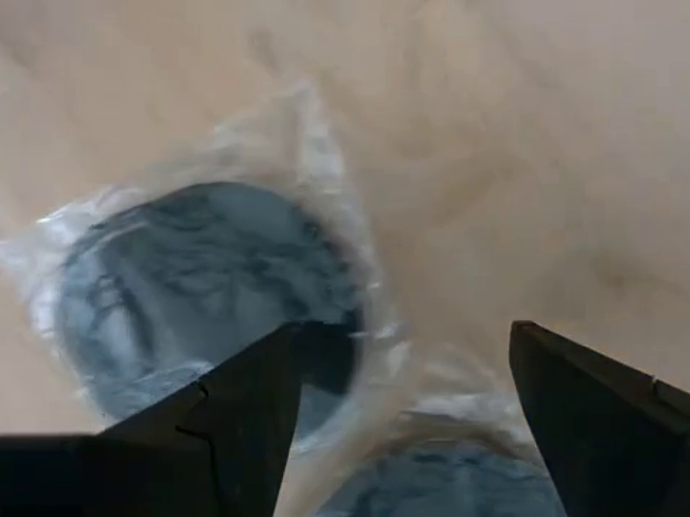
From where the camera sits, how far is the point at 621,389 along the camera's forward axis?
6.8 cm

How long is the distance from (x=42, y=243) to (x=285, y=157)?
9.4 centimetres

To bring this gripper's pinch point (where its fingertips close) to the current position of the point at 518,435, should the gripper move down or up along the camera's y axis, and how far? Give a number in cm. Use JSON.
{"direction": "down", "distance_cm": 2.9}

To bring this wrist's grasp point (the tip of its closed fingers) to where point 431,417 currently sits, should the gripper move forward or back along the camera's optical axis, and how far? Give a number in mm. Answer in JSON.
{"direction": "forward", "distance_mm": 20}

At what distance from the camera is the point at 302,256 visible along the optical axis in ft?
0.409

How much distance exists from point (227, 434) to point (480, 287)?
7.7 centimetres

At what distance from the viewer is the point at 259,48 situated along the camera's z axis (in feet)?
0.398

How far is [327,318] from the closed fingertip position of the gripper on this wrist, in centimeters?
2.6

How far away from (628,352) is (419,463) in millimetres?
63

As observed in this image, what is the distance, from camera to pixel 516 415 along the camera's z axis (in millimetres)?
121

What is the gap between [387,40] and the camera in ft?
0.366

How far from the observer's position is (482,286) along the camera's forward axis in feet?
0.383

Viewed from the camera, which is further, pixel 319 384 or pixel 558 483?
pixel 319 384

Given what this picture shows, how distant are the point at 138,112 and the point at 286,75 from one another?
48 millimetres

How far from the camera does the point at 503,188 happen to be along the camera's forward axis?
4.35 inches

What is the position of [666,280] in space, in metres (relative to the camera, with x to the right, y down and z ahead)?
(0.075, 0.005, 0.104)

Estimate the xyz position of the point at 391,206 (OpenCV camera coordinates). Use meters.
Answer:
(0.012, -0.014, 0.120)

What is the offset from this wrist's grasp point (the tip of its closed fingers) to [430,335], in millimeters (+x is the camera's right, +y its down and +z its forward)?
(9, 2, 15)

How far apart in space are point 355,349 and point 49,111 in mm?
119

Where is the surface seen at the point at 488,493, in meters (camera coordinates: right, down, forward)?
(0.039, 0.064, 0.123)

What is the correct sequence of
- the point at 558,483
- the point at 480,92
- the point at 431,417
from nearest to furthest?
the point at 558,483 → the point at 480,92 → the point at 431,417

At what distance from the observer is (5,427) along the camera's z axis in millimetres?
183

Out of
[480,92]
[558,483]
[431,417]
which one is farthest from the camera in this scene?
[431,417]

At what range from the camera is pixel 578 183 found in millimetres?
105

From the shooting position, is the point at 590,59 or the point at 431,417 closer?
the point at 590,59

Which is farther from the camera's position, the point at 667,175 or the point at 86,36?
the point at 86,36

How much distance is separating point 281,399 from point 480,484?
71mm
